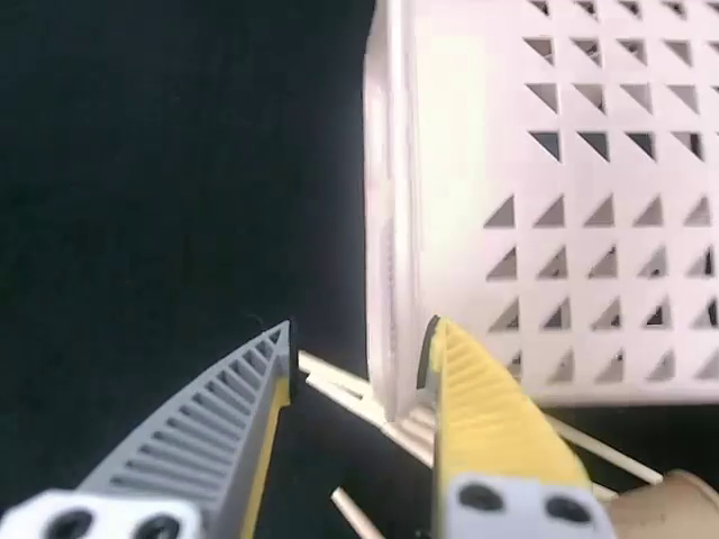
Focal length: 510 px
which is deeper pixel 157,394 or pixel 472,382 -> Pixel 157,394.
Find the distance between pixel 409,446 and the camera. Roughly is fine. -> 212 mm.
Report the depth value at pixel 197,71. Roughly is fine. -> 219 mm.
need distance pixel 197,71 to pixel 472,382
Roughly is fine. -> 182 mm.
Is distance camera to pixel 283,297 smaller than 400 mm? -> Yes.
